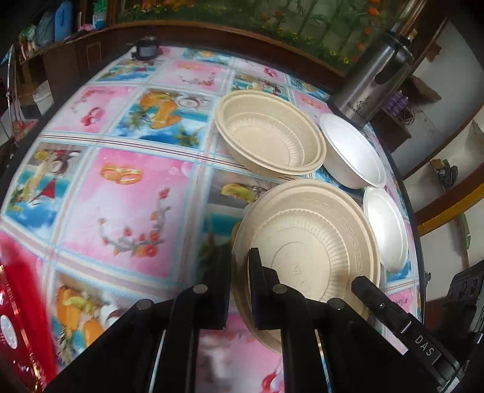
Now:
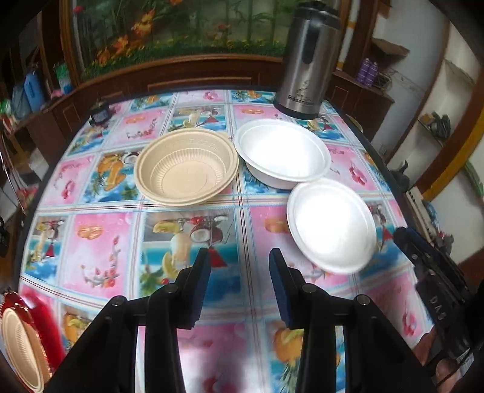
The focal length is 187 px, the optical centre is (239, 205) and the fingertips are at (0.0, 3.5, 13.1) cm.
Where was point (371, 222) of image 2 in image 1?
[405, 238]
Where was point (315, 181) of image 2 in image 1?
[377, 189]
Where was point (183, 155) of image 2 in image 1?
[256, 120]
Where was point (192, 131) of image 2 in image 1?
[276, 100]
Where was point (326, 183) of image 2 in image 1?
[382, 194]
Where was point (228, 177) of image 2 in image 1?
[316, 158]
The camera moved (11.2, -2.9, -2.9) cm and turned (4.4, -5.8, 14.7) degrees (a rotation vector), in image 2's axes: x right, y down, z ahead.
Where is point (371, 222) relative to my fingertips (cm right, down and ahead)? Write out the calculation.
In image 1: (405, 238)
Lens distortion: too large to triangulate
Depth by eye ≈ 20.2 cm
Right of the camera ≈ 17.4 cm
Down from the camera ≈ 2.3 cm
From the fingertips = (right, down, depth) − fingertips = (17.4, 2.3, 20.2) − (0.0, 3.5, 13.1) = (17.4, -1.2, 7.1) cm
Between the fingers? no
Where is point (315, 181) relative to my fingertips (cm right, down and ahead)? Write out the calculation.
In image 1: (377, 189)
Lens distortion: too large to triangulate
Depth by eye ≈ 22.6 cm
Right of the camera ≈ 9.7 cm
Down from the camera ≈ -3.0 cm
From the fingertips = (right, down, depth) − fingertips = (9.7, -3.0, 22.6) − (0.0, 3.5, 13.1) = (9.7, -6.5, 9.5) cm
Between the fingers? no
